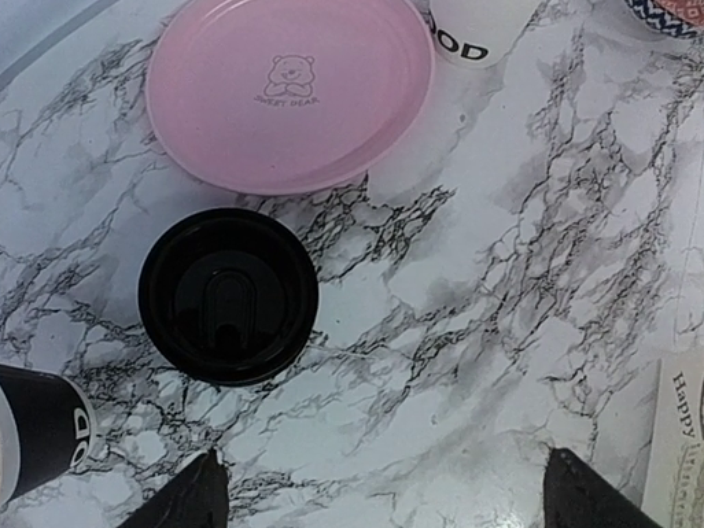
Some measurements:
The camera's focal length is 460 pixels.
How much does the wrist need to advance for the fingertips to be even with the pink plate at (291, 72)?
Approximately 0.27 m.
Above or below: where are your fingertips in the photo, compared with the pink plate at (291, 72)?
The fingertips appear below the pink plate at (291, 72) in the photo.
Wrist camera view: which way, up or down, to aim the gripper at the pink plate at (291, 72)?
Move the hand up.
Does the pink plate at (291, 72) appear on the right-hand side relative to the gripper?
no
